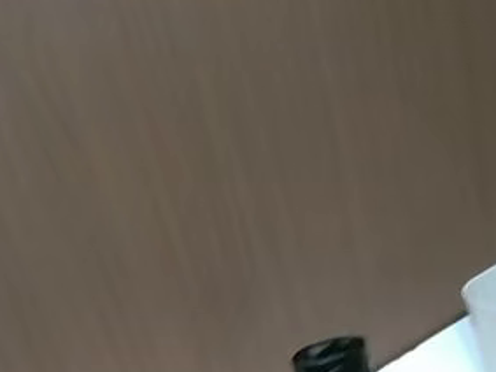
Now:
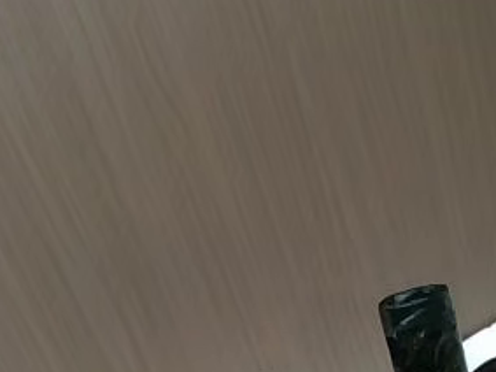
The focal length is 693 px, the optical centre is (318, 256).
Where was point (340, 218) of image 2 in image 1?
[249, 251]
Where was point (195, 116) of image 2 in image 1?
[93, 141]
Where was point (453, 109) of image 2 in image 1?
[367, 139]
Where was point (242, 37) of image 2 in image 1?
[147, 57]
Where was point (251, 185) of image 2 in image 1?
[154, 216]
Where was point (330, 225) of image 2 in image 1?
[238, 258]
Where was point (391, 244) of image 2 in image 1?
[301, 277]
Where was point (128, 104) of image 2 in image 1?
[16, 126]
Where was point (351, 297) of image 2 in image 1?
[258, 333]
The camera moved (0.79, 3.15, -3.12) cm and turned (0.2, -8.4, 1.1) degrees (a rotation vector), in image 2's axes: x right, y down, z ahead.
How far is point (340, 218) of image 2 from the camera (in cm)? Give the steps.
Match in image 1: (249, 251)
Lens distortion: small
Without the rotation = (249, 251) rotated by (-0.2, 8.4, -1.1) degrees = (351, 254)
Parallax in y = 254 − 218 = 36 px
Pixels from centre = 254 − 256 = -2 px
Depth = (focal length × move down − pixels from centre × move ahead) ÷ parallax = (693 × 3.15 − (-2) × (-3.12)) ÷ 36 = (2182.95 − 6.24) ÷ 36 = 2176.71 ÷ 36 = 60.5 cm
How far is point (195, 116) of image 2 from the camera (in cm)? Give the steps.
Match in image 1: (93, 141)
Lens distortion: small
Without the rotation = (93, 141) rotated by (-0.2, 8.4, -1.1) degrees = (199, 151)
Parallax in y = 151 − 116 = 35 px
Pixels from centre = 151 − 256 = -105 px
Depth = (focal length × move down − pixels from centre × move ahead) ÷ parallax = (693 × 3.15 − (-105) × (-3.12)) ÷ 35 = (2182.95 − 327.6) ÷ 35 = 1855.35 ÷ 35 = 53.0 cm
